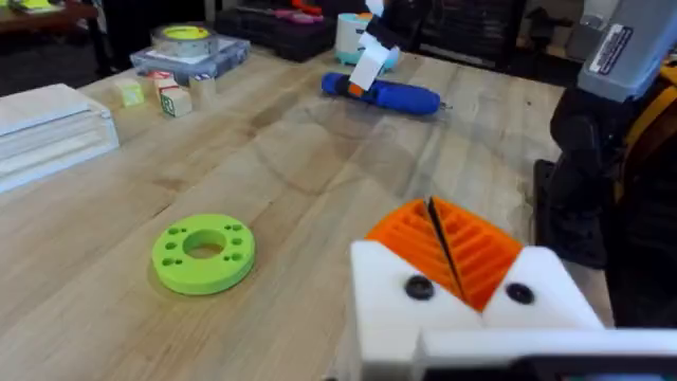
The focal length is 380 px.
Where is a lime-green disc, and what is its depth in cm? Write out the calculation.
Location: (191, 275)
Opposite edges: (152, 255), (254, 255)
Size in the image = 254 − 152 = 102 px
Real size ≈ 8.7 cm
Distance from the camera = focal length × real size ÷ size in the image = 380 × 8.7 ÷ 102 = 32.4 cm
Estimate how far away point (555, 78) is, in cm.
161.6
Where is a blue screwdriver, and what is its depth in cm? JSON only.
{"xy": [413, 100], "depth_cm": 63.4}
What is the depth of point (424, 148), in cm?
57.6
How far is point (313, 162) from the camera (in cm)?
51.6
